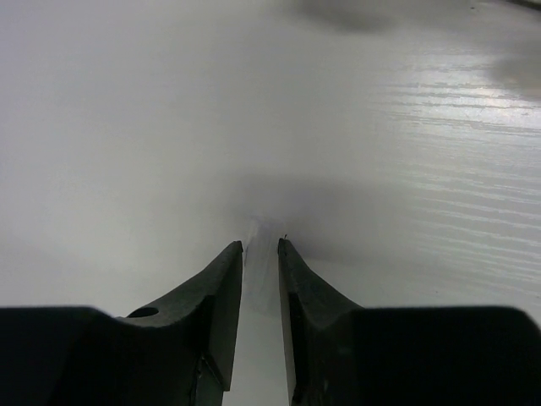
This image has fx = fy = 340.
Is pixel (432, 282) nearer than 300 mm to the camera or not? yes
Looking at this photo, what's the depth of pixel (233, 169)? Approximately 156 mm.
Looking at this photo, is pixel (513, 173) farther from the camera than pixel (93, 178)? no
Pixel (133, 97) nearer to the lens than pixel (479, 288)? no
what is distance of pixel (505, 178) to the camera I'd say 123 mm.
